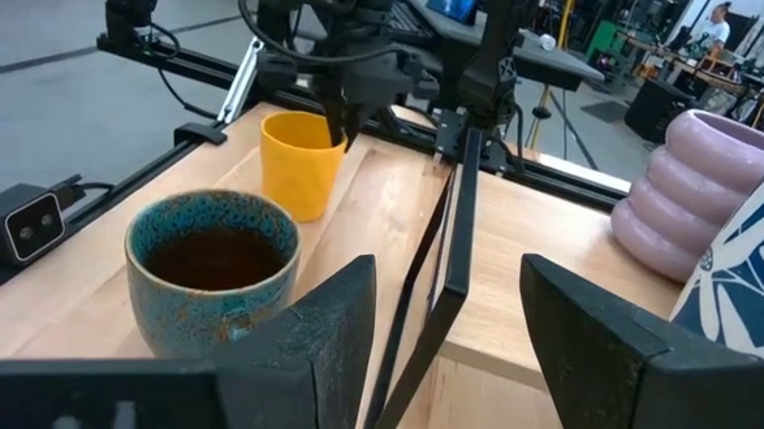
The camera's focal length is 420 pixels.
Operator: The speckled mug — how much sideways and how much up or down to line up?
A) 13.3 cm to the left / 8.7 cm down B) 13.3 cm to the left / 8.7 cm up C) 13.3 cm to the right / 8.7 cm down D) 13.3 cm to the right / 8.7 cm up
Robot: A
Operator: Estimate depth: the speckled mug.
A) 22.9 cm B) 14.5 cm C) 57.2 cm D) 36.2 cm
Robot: A
